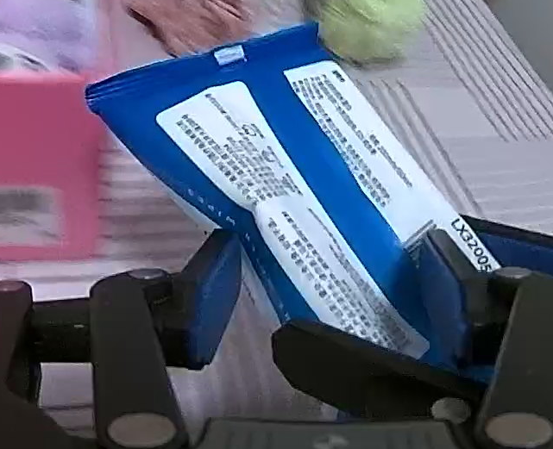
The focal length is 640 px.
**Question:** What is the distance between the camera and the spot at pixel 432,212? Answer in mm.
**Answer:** 166 millimetres

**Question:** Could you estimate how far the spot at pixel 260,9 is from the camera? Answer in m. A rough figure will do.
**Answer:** 0.39 metres

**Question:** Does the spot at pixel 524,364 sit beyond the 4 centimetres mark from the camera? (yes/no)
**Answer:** yes

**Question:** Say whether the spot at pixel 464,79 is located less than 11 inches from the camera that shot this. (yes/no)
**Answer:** no

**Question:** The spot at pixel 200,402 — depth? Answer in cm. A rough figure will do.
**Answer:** 26 centimetres

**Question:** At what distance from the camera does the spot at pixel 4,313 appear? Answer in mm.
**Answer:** 92 millimetres

